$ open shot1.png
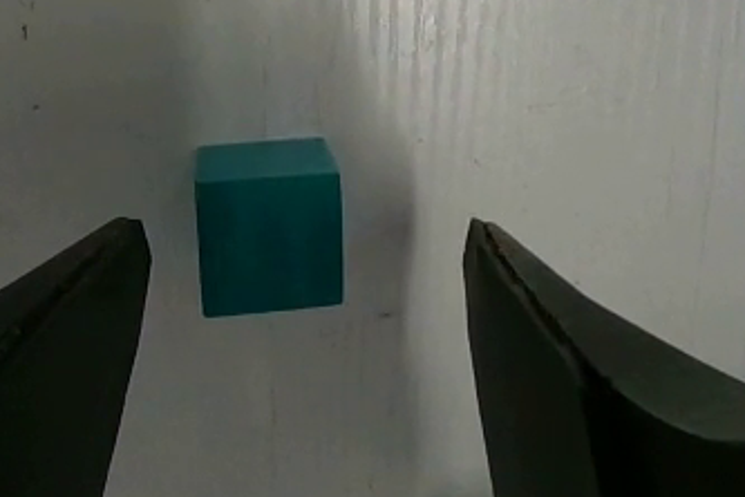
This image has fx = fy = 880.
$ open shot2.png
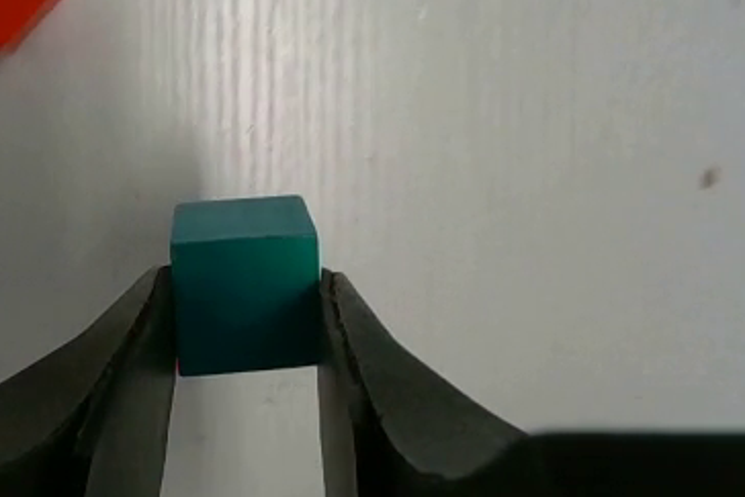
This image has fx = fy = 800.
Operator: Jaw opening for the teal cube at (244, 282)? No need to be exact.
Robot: 1 inch
